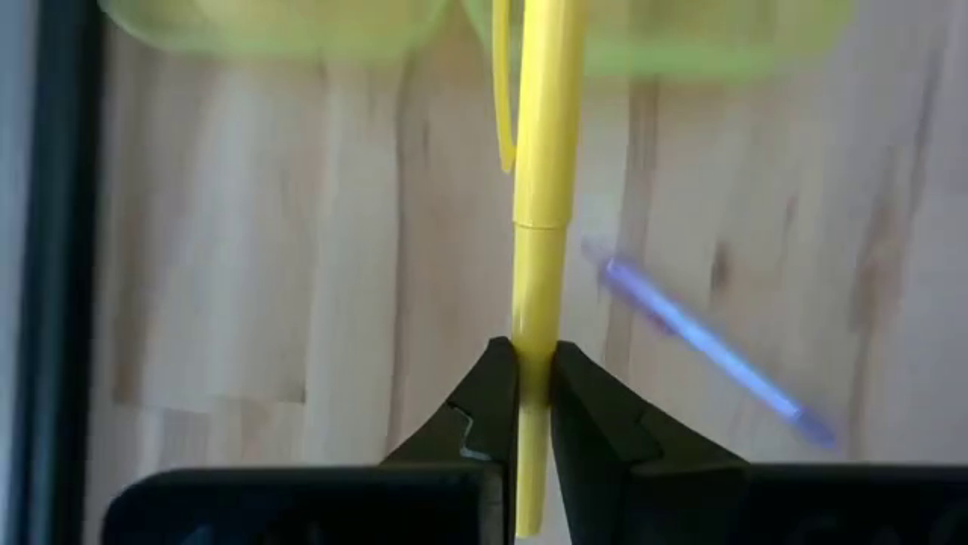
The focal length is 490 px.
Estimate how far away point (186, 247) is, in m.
0.216
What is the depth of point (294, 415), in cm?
22.1
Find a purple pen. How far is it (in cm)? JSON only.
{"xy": [623, 277], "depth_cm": 21.3}
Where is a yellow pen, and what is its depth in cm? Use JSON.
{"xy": [552, 55], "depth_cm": 8.2}
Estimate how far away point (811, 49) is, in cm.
21.1
